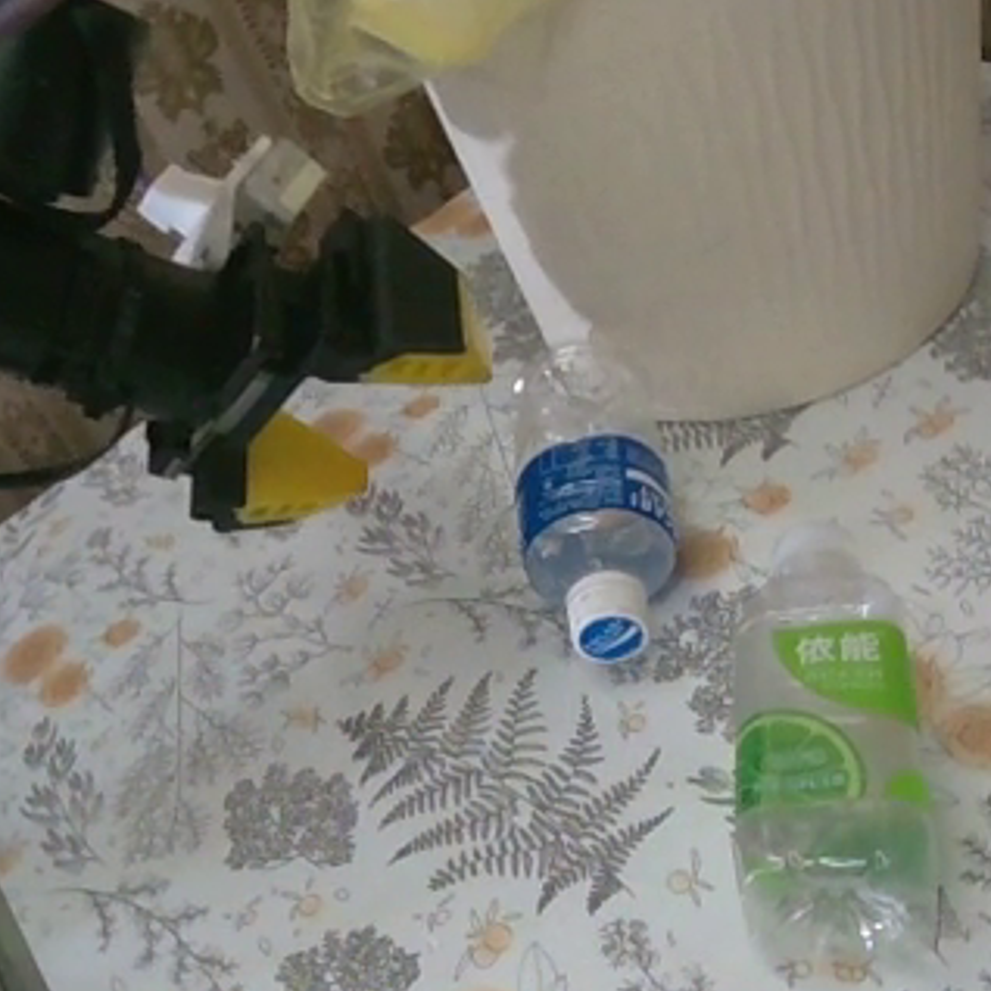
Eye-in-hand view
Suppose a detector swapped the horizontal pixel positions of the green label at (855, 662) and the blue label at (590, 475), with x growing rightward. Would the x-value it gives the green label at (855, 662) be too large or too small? too small
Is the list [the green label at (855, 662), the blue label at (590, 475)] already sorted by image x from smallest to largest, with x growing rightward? no
